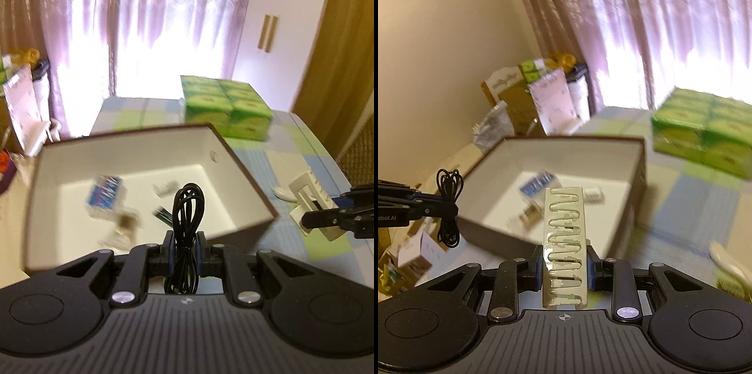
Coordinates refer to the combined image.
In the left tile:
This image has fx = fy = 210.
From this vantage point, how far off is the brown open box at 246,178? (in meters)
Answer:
0.348 m.
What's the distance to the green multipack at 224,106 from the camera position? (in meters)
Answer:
0.544 m.
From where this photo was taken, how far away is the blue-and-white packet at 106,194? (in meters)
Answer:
0.376 m.
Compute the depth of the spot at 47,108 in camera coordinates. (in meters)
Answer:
1.248 m.
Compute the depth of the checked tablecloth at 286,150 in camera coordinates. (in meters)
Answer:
0.622 m.
